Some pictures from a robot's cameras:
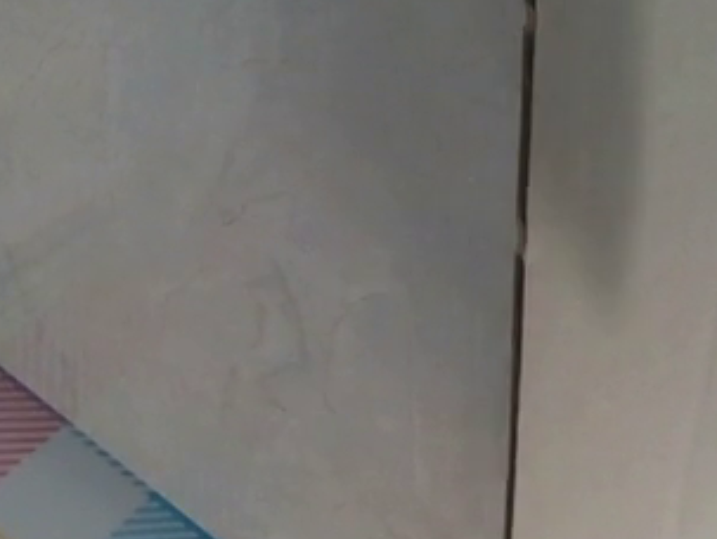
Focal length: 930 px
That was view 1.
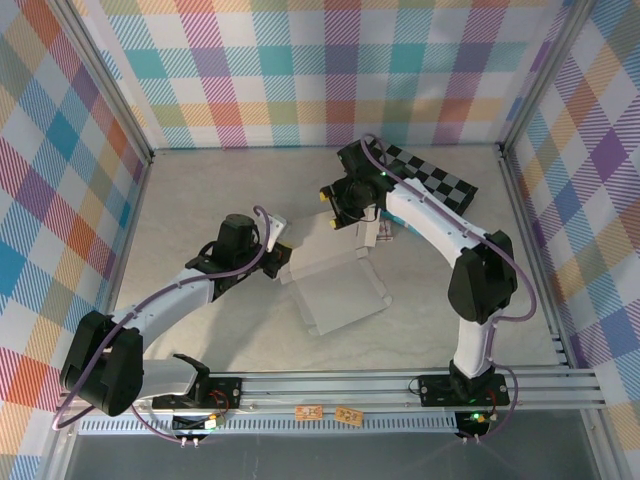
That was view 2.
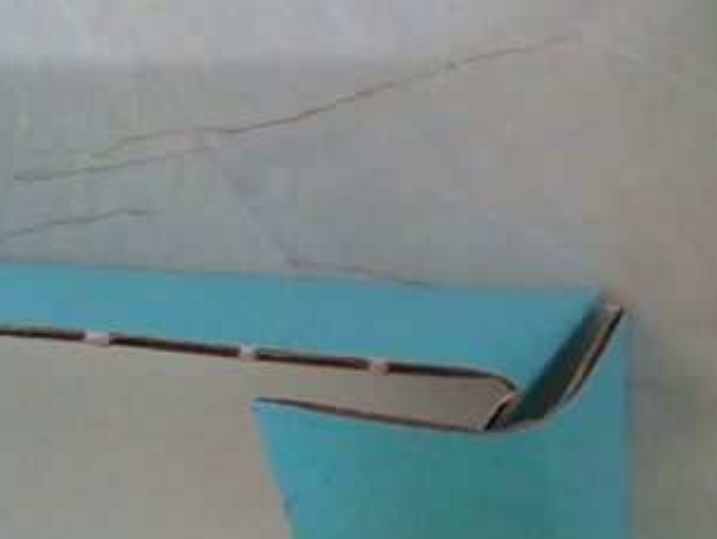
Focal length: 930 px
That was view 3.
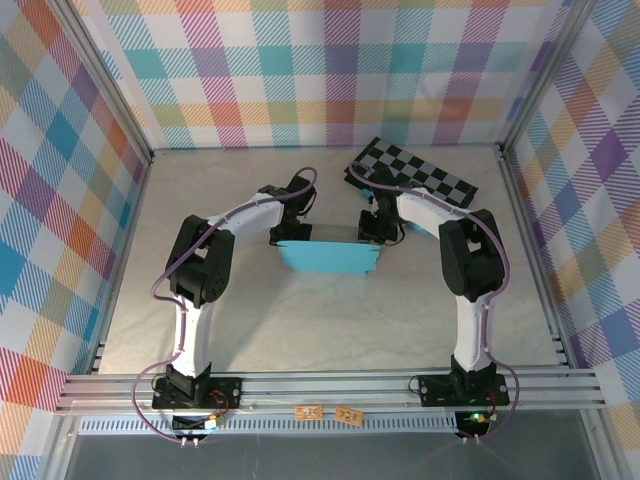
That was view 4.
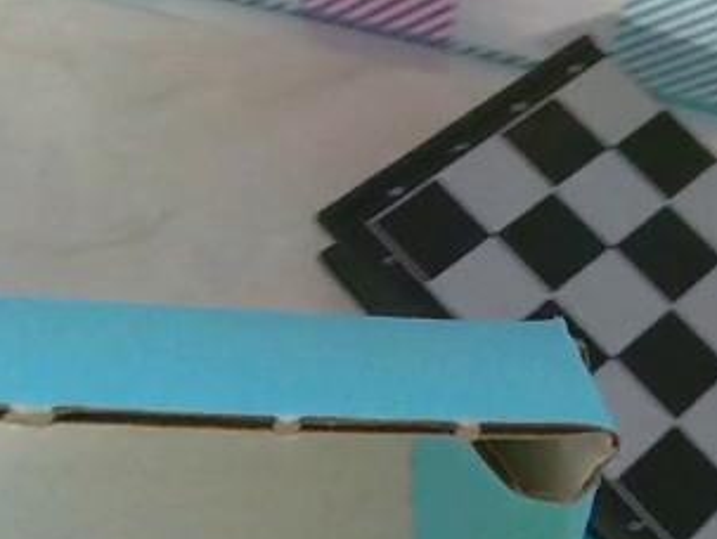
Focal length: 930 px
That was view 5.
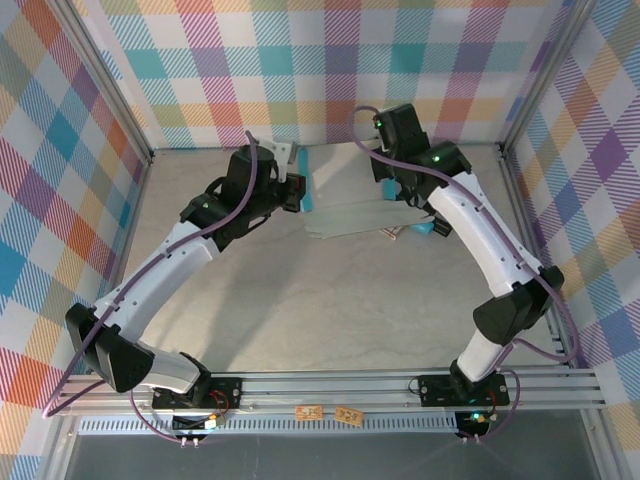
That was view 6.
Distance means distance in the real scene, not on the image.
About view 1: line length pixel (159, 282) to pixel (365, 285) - 14.6 cm
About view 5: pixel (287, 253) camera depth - 47.2 cm
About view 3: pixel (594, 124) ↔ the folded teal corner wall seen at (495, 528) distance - 4.0 cm
